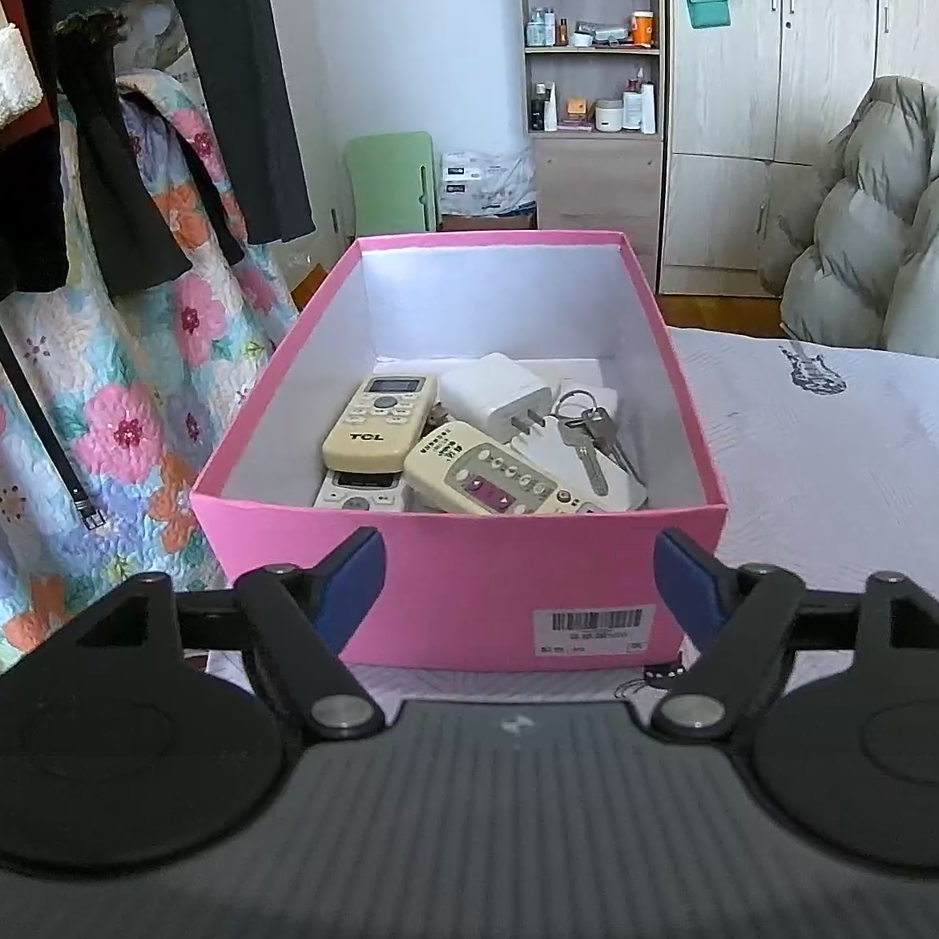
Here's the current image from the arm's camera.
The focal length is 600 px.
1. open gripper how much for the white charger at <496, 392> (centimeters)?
Roughly 6.6 cm.
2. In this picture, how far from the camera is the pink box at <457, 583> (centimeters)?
Roughly 21.8 cm.
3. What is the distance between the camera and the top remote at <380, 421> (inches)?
Roughly 14.7 in.
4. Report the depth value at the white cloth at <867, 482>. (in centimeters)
Roughly 34.7 cm.
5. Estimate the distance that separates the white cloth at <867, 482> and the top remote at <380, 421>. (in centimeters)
Roughly 32.4 cm.
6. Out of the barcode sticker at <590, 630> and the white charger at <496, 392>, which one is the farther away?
The white charger.
